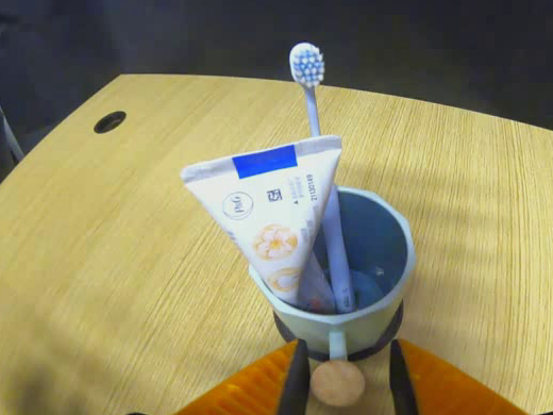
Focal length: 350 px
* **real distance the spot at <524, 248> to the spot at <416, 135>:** 6 inches
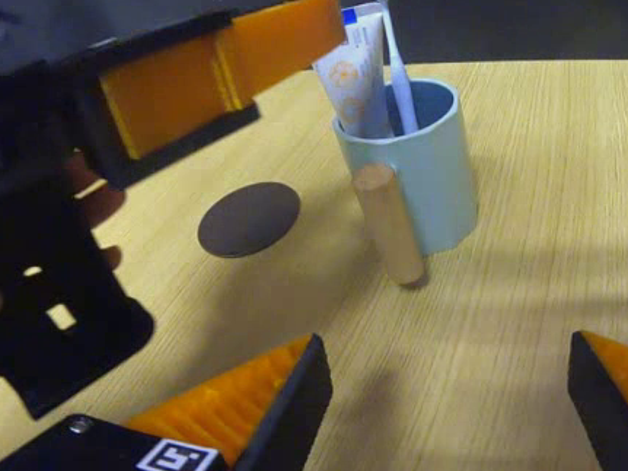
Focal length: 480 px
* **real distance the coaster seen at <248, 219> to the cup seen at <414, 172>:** 7 inches
